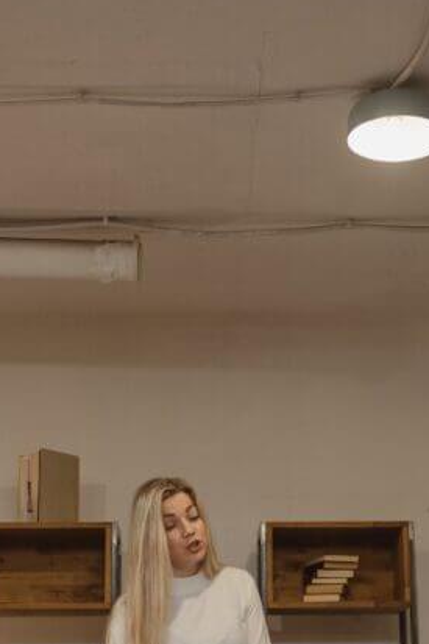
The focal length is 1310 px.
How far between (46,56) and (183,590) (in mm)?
1534

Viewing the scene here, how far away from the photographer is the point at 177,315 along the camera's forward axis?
5611 millimetres

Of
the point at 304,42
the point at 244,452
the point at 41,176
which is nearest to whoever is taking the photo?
the point at 304,42

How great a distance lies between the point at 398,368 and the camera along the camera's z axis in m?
5.63

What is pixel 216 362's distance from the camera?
5.60 meters

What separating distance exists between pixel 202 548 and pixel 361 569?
63.9 inches

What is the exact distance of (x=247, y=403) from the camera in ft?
18.3

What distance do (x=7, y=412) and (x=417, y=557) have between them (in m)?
1.83

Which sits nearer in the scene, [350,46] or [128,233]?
[350,46]

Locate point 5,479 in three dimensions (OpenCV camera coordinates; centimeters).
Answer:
(-87, 66, 545)

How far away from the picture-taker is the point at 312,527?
16.5 feet

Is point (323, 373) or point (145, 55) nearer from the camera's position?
point (145, 55)

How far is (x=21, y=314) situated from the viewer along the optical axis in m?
5.60

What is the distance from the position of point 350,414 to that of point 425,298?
0.59 m

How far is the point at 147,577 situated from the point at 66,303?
1.95 meters

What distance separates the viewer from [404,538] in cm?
496

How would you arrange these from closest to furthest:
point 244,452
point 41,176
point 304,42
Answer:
point 304,42 → point 41,176 → point 244,452

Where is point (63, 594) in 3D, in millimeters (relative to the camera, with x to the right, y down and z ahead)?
(-610, 1096, 5194)

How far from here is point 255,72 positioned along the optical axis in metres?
3.60

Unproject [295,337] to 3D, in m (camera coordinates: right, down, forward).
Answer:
(0.35, 0.07, 5.65)

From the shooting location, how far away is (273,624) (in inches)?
208

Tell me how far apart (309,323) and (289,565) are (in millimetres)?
1064

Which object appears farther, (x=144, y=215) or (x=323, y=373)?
(x=323, y=373)
